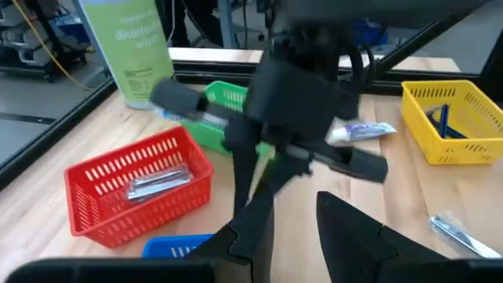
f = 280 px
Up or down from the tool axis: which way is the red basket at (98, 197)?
Down.
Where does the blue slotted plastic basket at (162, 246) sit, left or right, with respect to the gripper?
Left.
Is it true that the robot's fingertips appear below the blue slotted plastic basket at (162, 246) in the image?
No.
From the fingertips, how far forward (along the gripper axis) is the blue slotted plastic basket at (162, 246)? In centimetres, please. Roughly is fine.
12 centimetres.
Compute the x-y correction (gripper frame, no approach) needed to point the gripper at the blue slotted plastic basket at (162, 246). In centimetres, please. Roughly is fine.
Left by 11 centimetres and down by 11 centimetres.
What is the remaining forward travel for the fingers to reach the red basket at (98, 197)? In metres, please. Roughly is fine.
0.22 metres.
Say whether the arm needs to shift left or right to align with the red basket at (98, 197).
Left.
